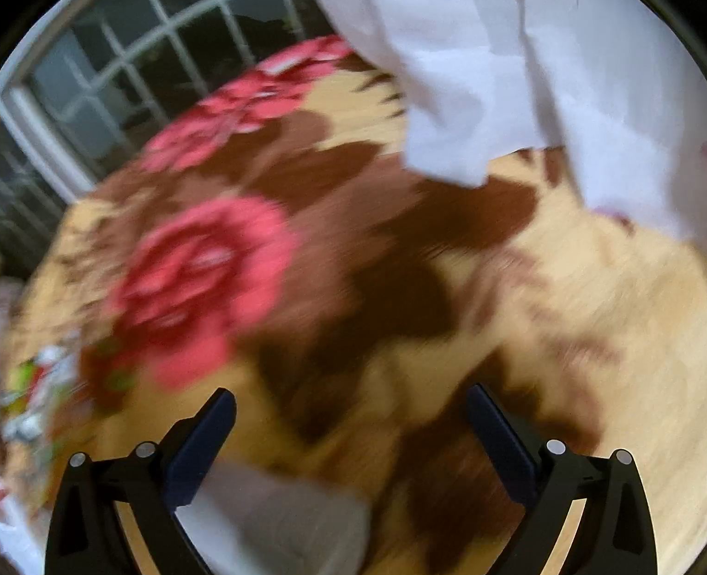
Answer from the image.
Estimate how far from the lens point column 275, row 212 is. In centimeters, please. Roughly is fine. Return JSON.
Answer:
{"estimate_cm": 20}
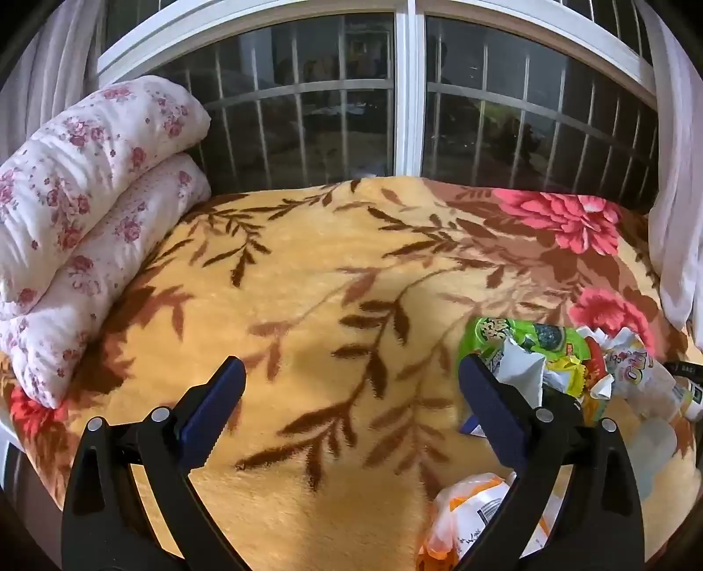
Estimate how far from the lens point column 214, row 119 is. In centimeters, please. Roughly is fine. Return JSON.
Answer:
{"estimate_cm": 57}
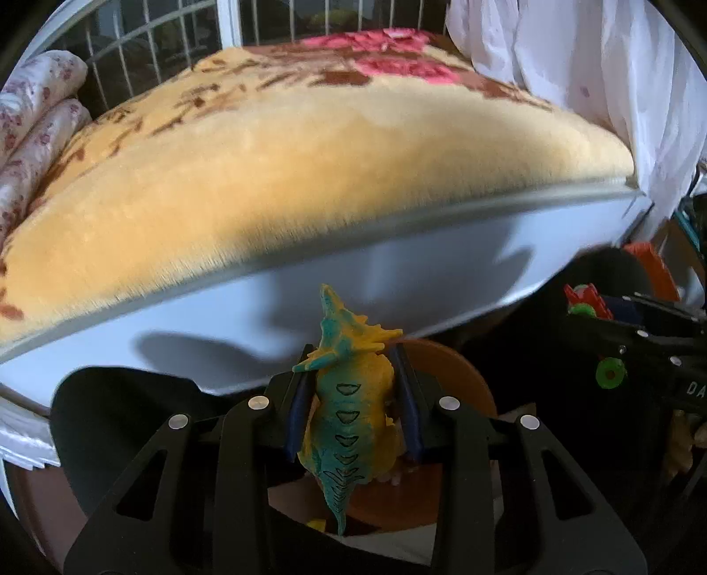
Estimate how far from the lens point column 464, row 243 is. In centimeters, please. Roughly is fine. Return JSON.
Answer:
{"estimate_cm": 30}
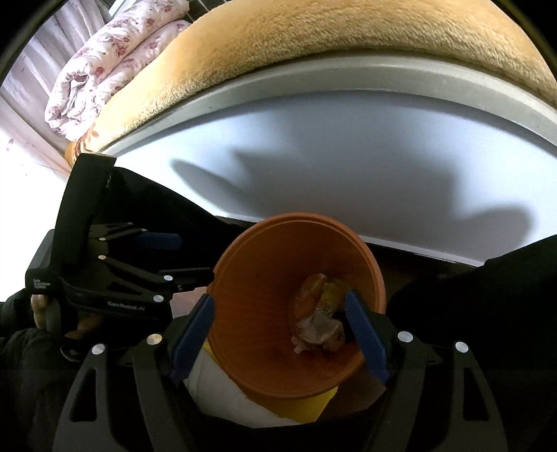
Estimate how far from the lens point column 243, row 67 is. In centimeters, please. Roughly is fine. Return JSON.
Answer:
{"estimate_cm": 11}
